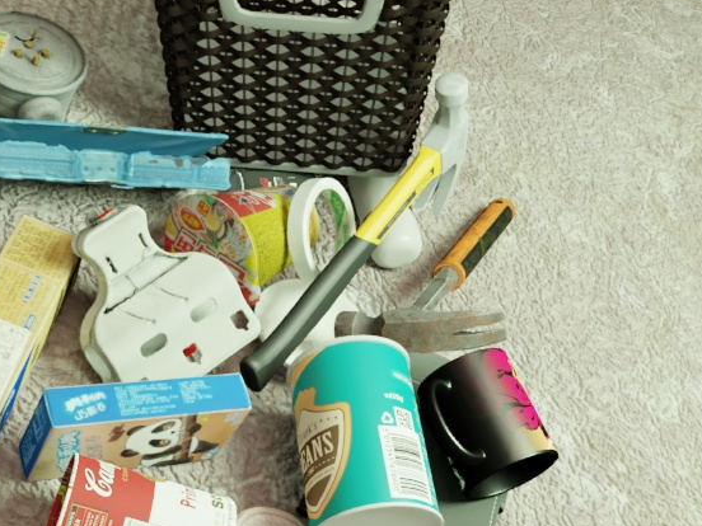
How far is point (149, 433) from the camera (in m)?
0.838
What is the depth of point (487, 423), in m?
0.902
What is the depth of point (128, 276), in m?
0.966
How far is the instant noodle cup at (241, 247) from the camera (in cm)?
100.6
